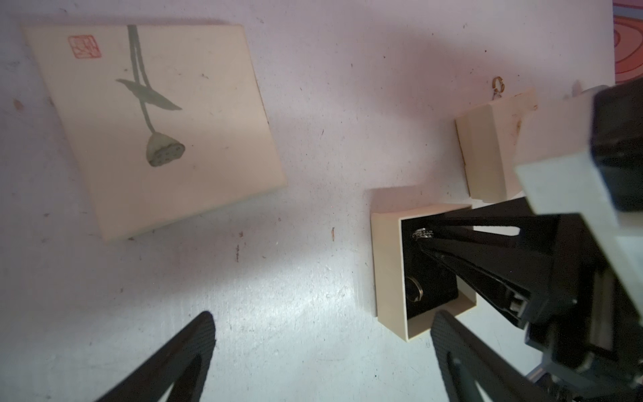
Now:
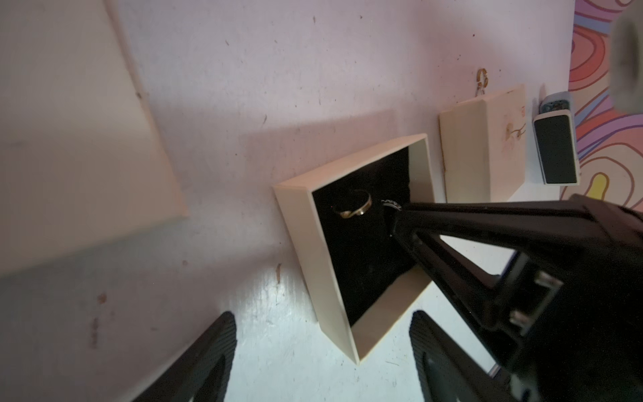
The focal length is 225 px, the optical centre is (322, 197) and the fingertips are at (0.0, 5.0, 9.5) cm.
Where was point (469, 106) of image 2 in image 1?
[477, 111]
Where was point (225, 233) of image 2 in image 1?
[300, 203]
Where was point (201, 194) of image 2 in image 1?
[288, 178]
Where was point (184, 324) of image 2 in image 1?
[278, 257]
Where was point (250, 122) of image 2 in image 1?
[314, 134]
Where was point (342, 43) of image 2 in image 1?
[371, 77]
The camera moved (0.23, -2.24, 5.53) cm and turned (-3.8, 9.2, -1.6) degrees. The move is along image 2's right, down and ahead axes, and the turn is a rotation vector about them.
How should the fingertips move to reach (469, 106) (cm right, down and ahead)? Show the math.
In image 1: (477, 111)
Lens distortion: small
Without the rotation = (477, 111) rotated by (3.8, -9.2, 1.6) degrees = (434, 106)
Parallax in x = 434 - 469 = -35 px
Pixels from centre = 434 - 322 = 112 px
Depth = (focal length · move right - pixels from centre · move ahead) / parallax = (225 · 0.23 - 112 · 5.53) / (-35) = (51.75 - 619.36) / (-35) = -567.61 / (-35) = 16.2 cm
Right of the camera ≈ 10.6 cm
Down from the camera ≈ -6.2 cm
Offset = (right, down, depth) - fingertips = (10.6, -6.2, 16.2) - (0.0, 5.0, 9.5) = (10.6, -11.2, 6.7) cm
Would the fingertips close on that exact spot? no
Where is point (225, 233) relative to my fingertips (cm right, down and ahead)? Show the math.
In image 1: (300, 203)
Lens distortion: small
Without the rotation = (300, 203) rotated by (3.8, -9.2, 1.6) degrees = (263, 187)
Parallax in y = 187 - 233 = -46 px
Pixels from centre = 187 - 197 = -10 px
Depth = (focal length · move down - pixels from centre · move ahead) / parallax = (225 · (-2.24) - (-10) · 5.53) / (-46) = (-504 - (-55.3)) / (-46) = -448.7 / (-46) = 9.8 cm
Right of the camera ≈ -4.2 cm
Down from the camera ≈ 1.4 cm
Offset = (right, down, depth) - fingertips = (-4.2, 1.4, 9.8) - (0.0, 5.0, 9.5) = (-4.2, -3.6, 0.3) cm
Would the fingertips close on that exact spot? no
